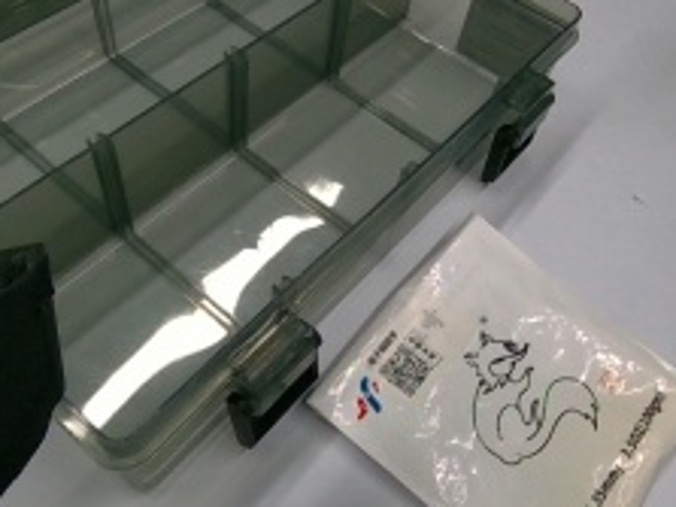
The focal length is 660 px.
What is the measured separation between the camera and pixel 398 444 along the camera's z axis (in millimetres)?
168

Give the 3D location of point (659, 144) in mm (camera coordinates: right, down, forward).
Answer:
(120, -41, 247)

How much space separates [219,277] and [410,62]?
0.388 feet

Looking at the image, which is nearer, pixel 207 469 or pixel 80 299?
pixel 207 469

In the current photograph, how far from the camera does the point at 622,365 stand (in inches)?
7.18

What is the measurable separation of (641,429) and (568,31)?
0.407 ft

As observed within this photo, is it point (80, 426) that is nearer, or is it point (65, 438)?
point (80, 426)

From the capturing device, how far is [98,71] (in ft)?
0.760

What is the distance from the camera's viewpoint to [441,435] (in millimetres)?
171

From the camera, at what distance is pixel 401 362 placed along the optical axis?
0.178 m

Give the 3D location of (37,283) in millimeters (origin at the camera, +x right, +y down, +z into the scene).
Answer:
(-36, 4, 79)

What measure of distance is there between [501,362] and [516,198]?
2.61 inches

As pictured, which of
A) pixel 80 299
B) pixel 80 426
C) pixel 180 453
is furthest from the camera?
pixel 80 299

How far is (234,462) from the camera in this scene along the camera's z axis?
0.535 feet

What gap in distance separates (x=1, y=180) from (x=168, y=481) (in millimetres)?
108

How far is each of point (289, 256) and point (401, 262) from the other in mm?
35

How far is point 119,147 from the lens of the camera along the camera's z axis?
0.170 meters

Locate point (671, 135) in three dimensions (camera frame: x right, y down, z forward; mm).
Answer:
(127, -45, 251)

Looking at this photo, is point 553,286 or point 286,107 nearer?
point 553,286

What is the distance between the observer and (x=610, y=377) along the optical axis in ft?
0.590

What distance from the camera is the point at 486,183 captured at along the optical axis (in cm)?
22.4

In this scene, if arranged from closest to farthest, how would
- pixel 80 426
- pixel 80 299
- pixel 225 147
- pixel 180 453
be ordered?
pixel 80 426, pixel 180 453, pixel 80 299, pixel 225 147
